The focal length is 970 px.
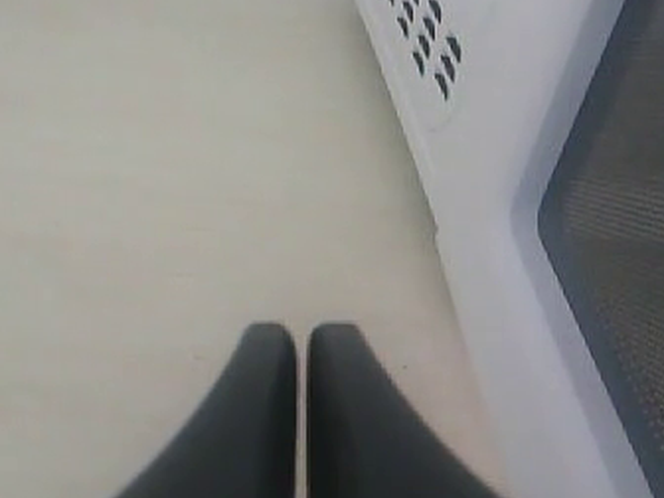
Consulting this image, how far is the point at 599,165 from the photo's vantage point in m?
0.315

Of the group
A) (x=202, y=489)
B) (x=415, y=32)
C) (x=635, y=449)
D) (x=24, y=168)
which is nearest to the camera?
(x=202, y=489)

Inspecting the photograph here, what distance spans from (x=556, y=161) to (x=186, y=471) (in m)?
0.289

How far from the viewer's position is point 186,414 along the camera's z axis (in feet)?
1.158

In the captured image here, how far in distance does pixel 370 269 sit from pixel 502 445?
104 millimetres

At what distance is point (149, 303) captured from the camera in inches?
15.46

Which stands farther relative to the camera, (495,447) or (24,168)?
(24,168)

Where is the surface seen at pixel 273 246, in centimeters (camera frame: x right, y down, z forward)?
(-2.6, -0.1, 43.9)

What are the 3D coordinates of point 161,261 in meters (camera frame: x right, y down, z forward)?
(-0.073, 0.005, 0.415)

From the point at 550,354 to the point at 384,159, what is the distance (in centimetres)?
20.8

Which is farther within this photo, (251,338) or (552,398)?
(552,398)

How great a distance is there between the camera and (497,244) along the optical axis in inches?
15.02

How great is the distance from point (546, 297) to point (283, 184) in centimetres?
17.3

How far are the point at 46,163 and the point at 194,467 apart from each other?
0.394 metres

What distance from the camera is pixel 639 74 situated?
0.963 feet

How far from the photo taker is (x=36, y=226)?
0.416 m

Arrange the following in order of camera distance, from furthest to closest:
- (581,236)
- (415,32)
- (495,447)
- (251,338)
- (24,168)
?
(415,32) > (24,168) > (495,447) > (581,236) > (251,338)

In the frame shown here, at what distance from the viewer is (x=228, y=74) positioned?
555mm

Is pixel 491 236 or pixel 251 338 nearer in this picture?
pixel 251 338

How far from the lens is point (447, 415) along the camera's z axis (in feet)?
1.243

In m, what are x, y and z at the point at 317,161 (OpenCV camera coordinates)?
(-0.008, -0.046, 0.501)

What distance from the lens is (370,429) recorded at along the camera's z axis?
89mm
